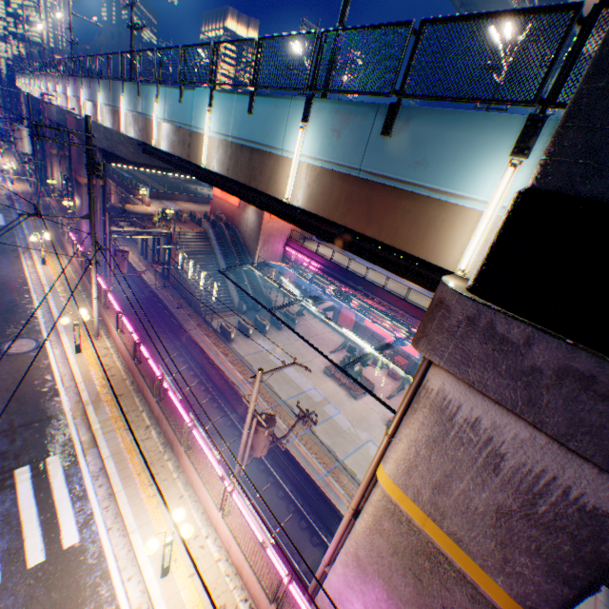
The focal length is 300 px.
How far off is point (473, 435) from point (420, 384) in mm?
1313

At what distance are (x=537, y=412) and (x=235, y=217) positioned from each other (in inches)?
1567

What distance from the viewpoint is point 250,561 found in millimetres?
7719

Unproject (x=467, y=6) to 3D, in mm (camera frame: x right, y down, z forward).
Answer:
(13214, -24155, 24656)

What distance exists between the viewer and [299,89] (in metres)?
7.51

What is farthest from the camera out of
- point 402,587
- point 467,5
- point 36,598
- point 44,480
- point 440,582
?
point 467,5

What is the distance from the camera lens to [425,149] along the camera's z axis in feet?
18.6

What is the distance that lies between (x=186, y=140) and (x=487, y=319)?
1274 centimetres

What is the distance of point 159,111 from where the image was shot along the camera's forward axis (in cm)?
1372

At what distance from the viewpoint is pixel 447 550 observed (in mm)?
5582

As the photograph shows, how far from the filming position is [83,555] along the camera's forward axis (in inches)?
320

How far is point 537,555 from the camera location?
456 centimetres

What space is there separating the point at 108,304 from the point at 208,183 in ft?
29.0

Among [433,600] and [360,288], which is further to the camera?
[360,288]

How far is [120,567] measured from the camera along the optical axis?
26.6 ft

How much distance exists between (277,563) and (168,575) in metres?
2.86

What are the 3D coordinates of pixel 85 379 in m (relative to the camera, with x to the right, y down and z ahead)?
(-9.39, 3.20, 13.03)

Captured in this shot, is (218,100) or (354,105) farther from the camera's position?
(218,100)

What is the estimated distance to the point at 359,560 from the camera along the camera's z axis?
7324mm

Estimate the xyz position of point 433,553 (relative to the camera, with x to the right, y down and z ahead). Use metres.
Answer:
(2.48, 4.79, 5.87)

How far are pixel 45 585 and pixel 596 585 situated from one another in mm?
11290

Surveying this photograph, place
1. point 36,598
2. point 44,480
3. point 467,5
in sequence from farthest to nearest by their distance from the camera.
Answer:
point 467,5 > point 44,480 > point 36,598
